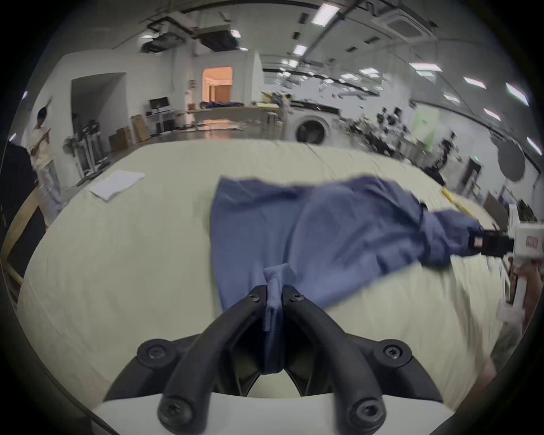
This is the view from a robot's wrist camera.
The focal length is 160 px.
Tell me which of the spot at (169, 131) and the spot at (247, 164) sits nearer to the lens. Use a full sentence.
For the spot at (169, 131) versus the spot at (247, 164), closer to the camera is the spot at (247, 164).
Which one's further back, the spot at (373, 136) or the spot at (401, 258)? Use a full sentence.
Measured from the camera, the farther of the spot at (373, 136) and the spot at (401, 258) is the spot at (373, 136).
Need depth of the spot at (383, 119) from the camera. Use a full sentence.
The camera is separated from the spot at (383, 119) by 3952 mm.
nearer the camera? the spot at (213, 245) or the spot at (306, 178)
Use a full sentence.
Of the two, the spot at (213, 245) and the spot at (306, 178), the one nearest the camera is the spot at (213, 245).
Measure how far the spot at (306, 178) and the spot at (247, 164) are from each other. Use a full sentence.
The estimated distance from the spot at (247, 164) to the spot at (306, 178) is 187 mm.
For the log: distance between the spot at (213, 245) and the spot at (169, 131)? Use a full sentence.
A straight line from the spot at (213, 245) to the spot at (169, 131) would be 5952 mm long.
